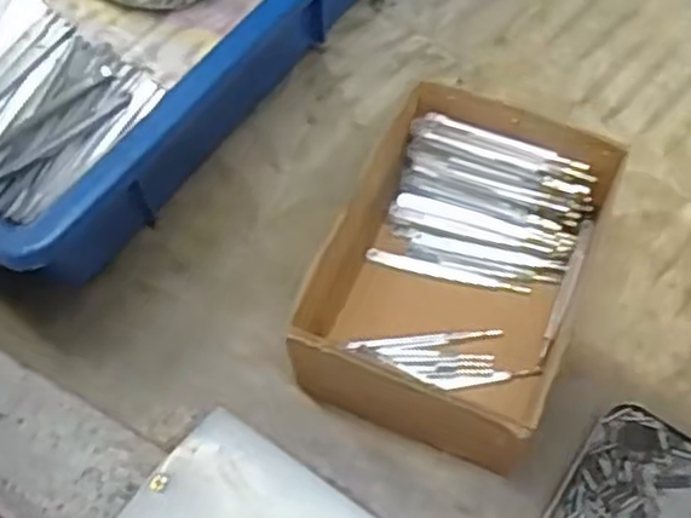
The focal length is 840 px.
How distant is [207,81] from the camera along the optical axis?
16.06 inches

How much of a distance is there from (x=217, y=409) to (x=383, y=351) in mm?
82

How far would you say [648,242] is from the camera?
435 mm

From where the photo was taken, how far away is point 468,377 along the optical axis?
39.9cm

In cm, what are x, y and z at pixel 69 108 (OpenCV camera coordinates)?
(-12.7, -7.1, 39.5)

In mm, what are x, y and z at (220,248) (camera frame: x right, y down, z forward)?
(-64, -6, 445)

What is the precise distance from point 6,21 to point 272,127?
0.478ft

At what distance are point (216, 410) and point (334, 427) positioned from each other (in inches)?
2.21

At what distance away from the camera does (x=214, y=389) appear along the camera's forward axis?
40.9 cm

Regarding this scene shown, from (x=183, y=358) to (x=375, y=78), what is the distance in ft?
0.650

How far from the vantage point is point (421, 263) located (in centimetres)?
42.5

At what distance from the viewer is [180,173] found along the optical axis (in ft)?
1.459

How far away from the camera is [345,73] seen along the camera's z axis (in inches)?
19.44

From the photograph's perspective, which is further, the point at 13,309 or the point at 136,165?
the point at 13,309

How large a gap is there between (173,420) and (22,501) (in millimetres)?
71

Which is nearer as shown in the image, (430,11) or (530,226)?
(530,226)

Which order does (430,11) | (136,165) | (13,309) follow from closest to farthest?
(136,165)
(13,309)
(430,11)

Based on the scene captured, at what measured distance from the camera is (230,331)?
1.391ft

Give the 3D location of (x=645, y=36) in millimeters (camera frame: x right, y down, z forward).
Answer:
(185, -137, 499)

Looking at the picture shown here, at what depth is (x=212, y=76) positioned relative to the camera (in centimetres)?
41.1

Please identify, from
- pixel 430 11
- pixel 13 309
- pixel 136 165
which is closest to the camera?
pixel 136 165

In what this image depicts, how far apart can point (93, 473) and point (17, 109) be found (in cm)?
17.2
